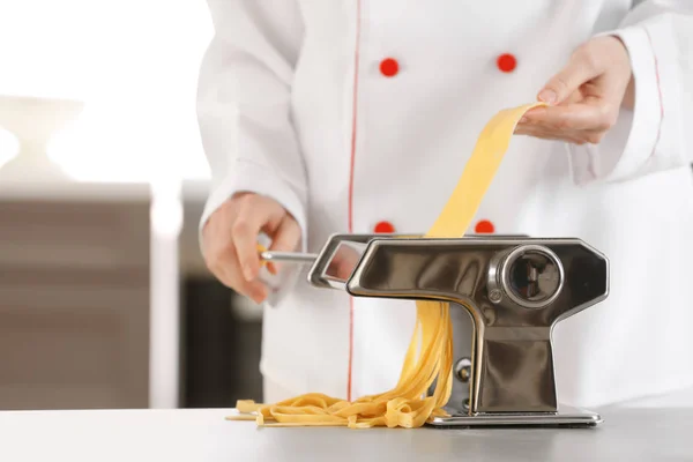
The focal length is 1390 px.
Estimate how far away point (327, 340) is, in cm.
139.6
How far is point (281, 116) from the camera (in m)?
1.435
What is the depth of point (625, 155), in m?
1.262
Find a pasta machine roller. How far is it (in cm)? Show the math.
Location: (481, 311)
Endpoints: (266, 252), (598, 415)
Apparent span = √((598 - 266)² + (415 - 252)²) = 370 px
Actual span ≈ 27.0 cm
Depth = focal length × actual span / apparent span = 1390 × 27.0 / 370 = 101.4 cm
